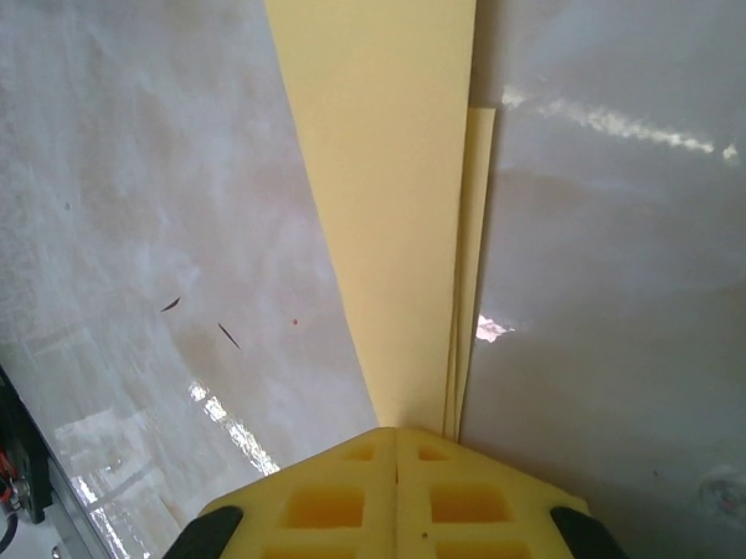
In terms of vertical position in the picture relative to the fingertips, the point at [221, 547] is further down.
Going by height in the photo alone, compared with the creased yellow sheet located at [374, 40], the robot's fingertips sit lower.
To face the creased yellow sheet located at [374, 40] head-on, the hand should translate 0.4 centimeters to the left and 7.2 centimeters up.
